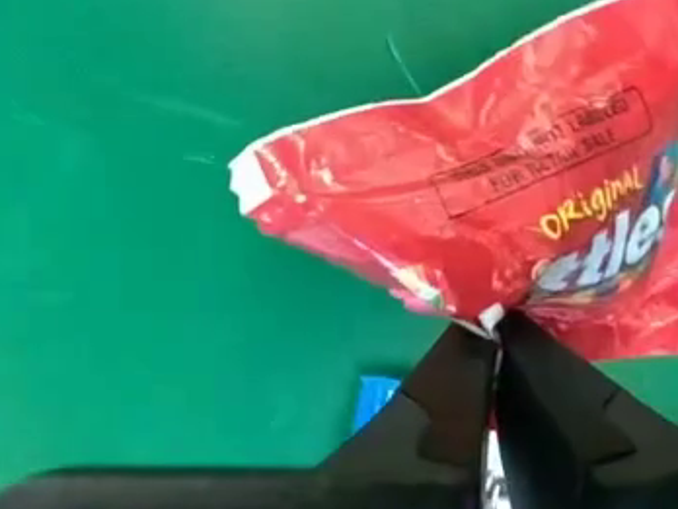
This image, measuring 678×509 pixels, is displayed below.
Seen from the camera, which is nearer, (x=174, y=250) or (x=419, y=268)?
(x=419, y=268)

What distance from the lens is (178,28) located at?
0.119 metres

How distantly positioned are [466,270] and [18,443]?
0.098 metres

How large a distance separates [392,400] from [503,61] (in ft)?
0.167

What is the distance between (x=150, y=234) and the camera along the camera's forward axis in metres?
0.127

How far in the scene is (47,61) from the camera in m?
0.119

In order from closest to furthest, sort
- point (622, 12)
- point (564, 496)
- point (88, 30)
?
point (564, 496)
point (622, 12)
point (88, 30)

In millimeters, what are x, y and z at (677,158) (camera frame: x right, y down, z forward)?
(55, -15, 95)

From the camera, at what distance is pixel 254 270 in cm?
12.9

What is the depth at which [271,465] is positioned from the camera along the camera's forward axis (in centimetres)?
13.9

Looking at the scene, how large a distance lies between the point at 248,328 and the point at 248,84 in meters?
0.048

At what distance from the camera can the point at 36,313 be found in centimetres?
12.9

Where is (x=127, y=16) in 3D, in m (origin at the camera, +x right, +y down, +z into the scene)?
(-0.037, -0.043, 0.118)

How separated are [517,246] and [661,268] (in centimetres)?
3.9

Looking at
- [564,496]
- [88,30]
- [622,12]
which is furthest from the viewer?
[88,30]

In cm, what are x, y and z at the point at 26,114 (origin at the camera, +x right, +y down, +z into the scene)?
(-5.5, -2.5, 12.1)

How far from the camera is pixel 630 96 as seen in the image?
8.7 cm

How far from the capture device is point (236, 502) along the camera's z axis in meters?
0.037

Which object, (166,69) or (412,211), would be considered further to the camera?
(166,69)

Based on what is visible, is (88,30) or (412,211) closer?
(412,211)

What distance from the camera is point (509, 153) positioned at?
0.287 feet

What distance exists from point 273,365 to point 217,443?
0.066 ft

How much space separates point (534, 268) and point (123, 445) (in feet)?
0.302
